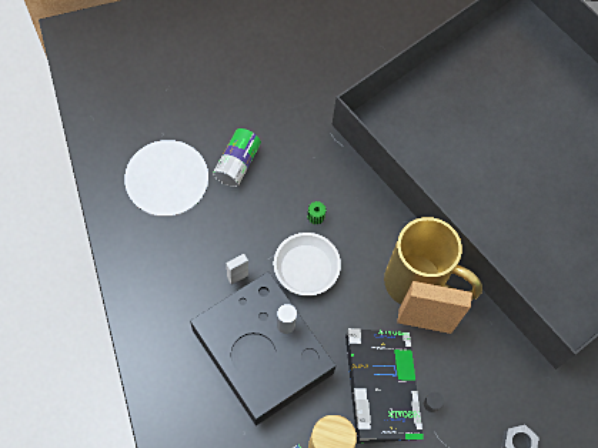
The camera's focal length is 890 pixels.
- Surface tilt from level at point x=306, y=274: 0°
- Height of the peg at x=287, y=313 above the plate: 0.041m
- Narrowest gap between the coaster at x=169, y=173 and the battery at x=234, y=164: 0.009m
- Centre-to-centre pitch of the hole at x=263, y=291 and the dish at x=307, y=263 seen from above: 0.063m
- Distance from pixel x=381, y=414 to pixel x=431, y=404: 0.054m
